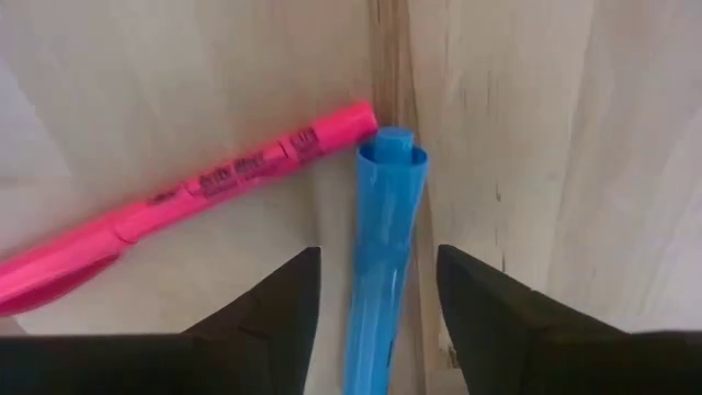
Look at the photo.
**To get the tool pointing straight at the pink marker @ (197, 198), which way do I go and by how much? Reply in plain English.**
Roughly 0.051 m to the left and 0.023 m up.

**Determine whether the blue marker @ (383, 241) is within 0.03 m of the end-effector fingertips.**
Yes

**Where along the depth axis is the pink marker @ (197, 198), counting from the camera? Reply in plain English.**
It's about 0.095 m away.

